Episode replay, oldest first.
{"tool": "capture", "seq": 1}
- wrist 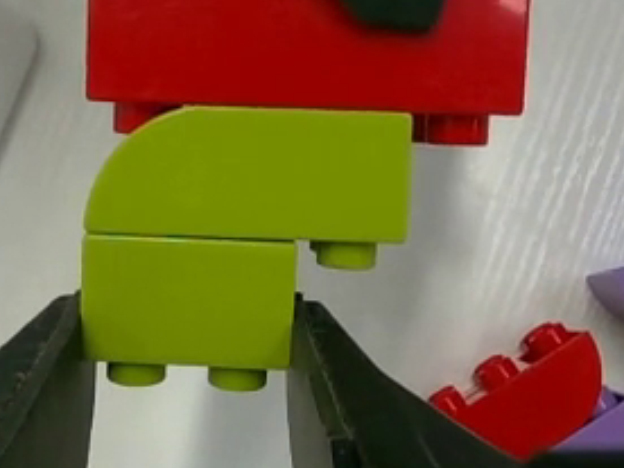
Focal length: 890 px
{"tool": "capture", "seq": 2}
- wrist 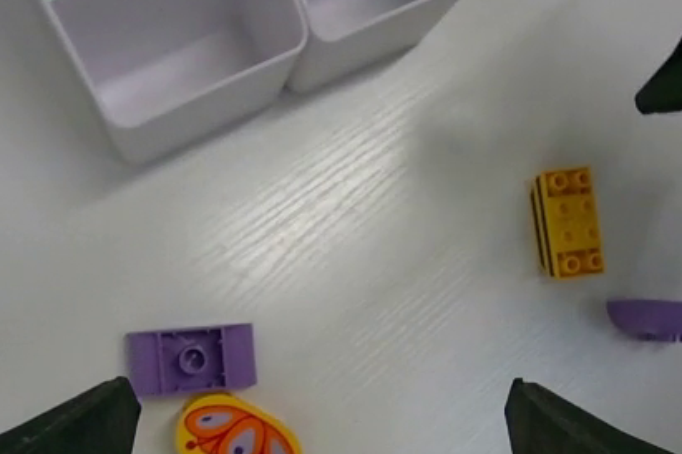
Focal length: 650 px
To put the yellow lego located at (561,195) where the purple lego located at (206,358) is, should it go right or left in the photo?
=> left
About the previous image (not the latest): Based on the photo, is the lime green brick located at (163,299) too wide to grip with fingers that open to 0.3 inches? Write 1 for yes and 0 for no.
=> 1
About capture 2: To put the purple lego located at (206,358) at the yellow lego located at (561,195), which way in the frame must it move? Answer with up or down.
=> up
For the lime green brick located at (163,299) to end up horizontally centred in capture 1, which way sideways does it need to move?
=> right
